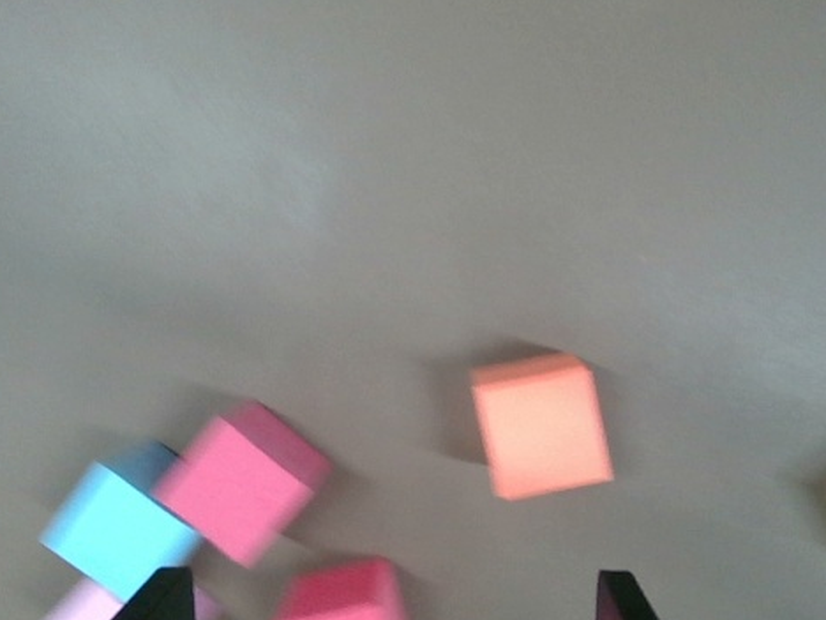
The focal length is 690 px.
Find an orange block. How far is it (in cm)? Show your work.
Location: (535, 403)
Edges: (482, 437), (600, 412)
Apparent size = sqrt((600 - 482)^2 + (437 - 412)^2) = 121 px
Physical size ≈ 6.3 cm
Distance = focal length * physical size / apparent size = 690 * 6.3 / 121 = 35.9 cm
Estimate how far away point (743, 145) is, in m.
0.398
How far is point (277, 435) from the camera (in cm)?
40.4
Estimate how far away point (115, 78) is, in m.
0.398
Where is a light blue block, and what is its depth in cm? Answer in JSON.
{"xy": [112, 532], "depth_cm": 37.3}
